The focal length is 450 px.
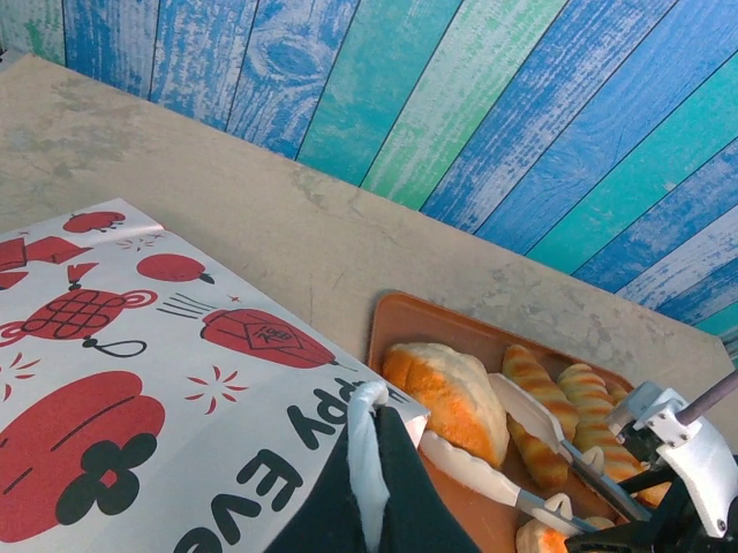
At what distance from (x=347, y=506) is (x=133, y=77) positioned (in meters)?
0.611

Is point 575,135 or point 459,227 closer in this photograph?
point 575,135

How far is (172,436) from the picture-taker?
184 mm

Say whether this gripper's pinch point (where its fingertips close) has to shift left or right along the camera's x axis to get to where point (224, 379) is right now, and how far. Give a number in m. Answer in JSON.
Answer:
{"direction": "left", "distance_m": 0.071}

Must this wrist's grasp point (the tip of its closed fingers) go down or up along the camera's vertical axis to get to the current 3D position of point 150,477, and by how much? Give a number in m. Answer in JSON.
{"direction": "down", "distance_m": 0.043}

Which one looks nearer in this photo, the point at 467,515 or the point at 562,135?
the point at 467,515

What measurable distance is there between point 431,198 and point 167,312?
1.498 feet

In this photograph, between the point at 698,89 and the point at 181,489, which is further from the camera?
the point at 698,89

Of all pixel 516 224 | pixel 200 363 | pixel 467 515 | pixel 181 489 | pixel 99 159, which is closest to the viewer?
pixel 181 489

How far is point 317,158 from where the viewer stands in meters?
0.600

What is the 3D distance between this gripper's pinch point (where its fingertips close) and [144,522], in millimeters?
112

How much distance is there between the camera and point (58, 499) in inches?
6.19

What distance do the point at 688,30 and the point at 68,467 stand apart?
2.048ft

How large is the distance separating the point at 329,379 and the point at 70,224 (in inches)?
9.03

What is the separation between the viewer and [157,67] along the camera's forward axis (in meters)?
0.520

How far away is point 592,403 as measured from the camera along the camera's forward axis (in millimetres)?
489

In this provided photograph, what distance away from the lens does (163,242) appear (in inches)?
12.47

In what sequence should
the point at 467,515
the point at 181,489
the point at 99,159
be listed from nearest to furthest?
the point at 181,489
the point at 467,515
the point at 99,159

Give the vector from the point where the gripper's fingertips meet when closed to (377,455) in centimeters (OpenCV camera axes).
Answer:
(0.0, -0.5, -2.4)

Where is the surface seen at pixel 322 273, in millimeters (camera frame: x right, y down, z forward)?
(-53, -4, 489)

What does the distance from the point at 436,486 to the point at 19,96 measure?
0.563 meters

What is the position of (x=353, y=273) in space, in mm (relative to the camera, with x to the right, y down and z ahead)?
(-20, -4, 508)

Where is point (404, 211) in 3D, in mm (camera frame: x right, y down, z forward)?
(45, -89, 615)

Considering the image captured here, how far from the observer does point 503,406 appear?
1.368 feet

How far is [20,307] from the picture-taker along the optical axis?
235 mm

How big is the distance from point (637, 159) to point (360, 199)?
0.361 metres

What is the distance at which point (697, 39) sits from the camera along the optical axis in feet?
1.532
